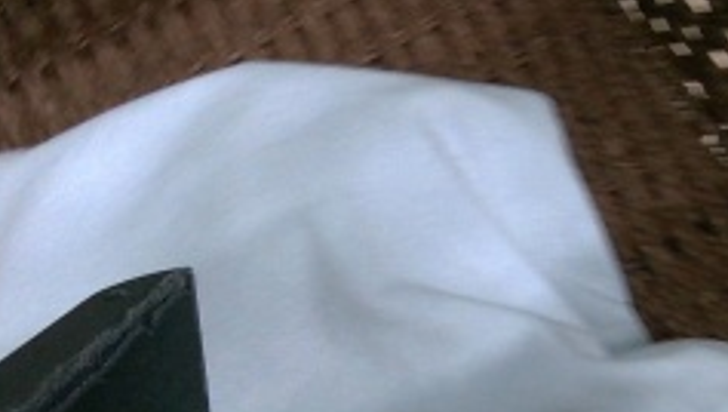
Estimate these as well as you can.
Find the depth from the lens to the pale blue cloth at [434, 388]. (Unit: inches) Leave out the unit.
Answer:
7
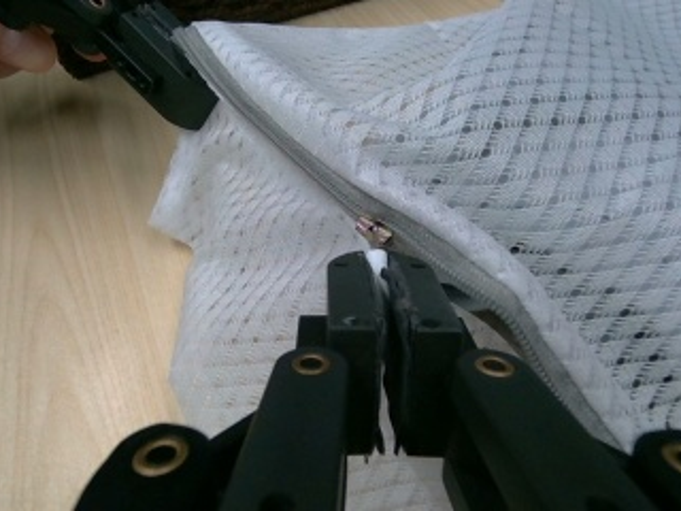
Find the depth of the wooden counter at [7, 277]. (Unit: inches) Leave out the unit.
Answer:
8
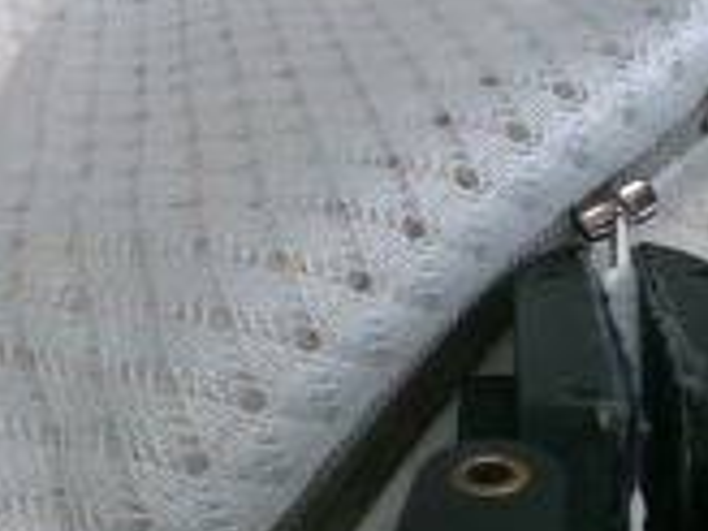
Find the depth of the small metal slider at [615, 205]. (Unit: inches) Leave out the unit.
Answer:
4
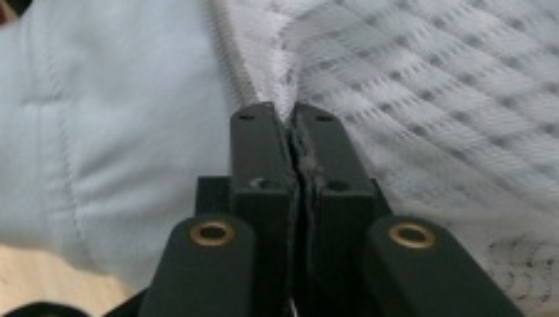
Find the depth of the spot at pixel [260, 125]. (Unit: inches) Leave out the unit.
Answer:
4
